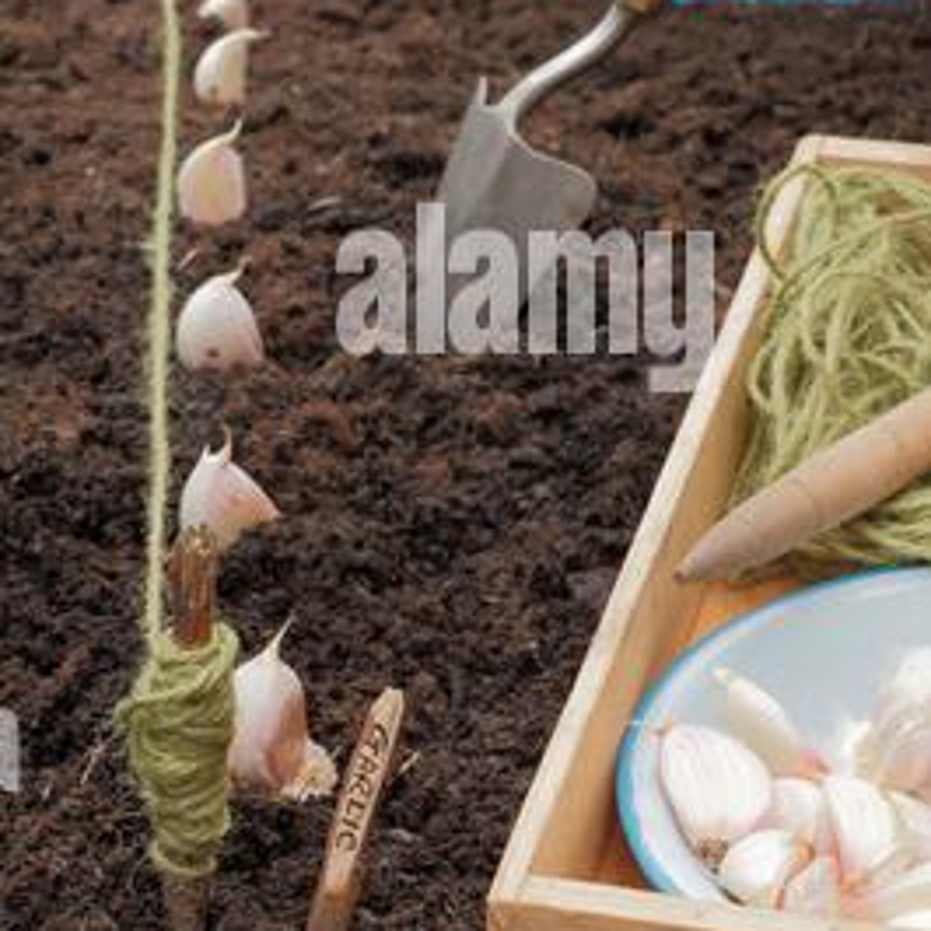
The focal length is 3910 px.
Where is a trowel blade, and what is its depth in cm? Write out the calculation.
Location: (509, 194)
Opposite edges: (467, 113), (547, 267)
Span in pixels = sqrt((547 - 467)**2 + (267 - 113)**2) = 174 px
Physical span ~ 5.7 cm
Distance = focal length * physical span / span in pixels = 3910 * 5.7 / 174 = 128.1 cm
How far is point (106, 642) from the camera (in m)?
1.09
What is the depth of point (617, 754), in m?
0.96
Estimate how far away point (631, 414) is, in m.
1.23
